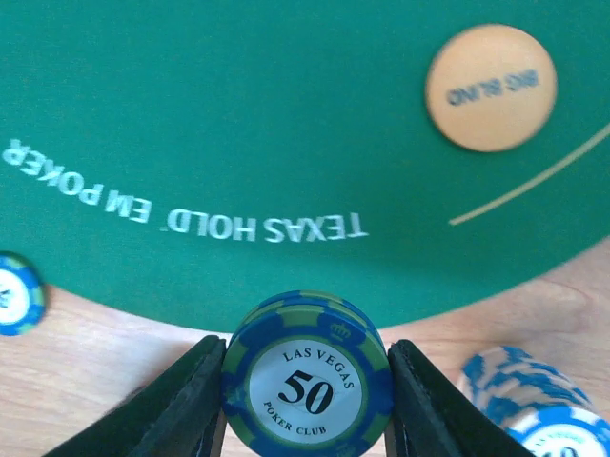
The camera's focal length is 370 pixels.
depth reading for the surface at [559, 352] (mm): 162
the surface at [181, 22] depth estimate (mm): 156
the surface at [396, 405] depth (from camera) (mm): 86
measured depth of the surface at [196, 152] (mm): 162
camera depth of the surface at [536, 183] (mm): 154
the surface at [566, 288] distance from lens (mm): 159
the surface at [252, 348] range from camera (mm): 84
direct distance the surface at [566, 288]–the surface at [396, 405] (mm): 119
